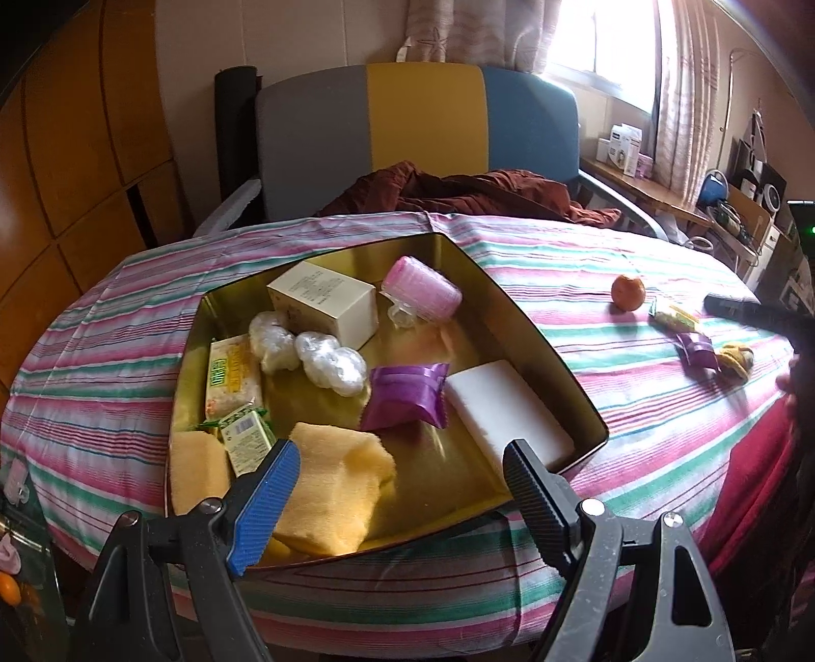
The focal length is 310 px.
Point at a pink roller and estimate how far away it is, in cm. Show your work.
Pixel: (423, 287)
Opposite edges: (388, 271), (454, 312)
Size in pixels = sqrt((454 - 388)**2 + (312 - 271)**2) = 78 px
True size ~ 6.9 cm
Distance from the camera = focal length * true size / size in pixels = 310 * 6.9 / 78 = 27.4 cm
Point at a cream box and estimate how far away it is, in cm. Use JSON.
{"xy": [326, 306], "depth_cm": 25.2}
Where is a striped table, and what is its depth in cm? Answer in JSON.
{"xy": [586, 266], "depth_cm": 39.9}
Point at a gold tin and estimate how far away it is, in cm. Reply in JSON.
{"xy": [535, 336], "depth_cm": 22.2}
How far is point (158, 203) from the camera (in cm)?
85.0
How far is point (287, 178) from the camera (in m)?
0.87
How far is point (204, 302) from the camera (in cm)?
28.1
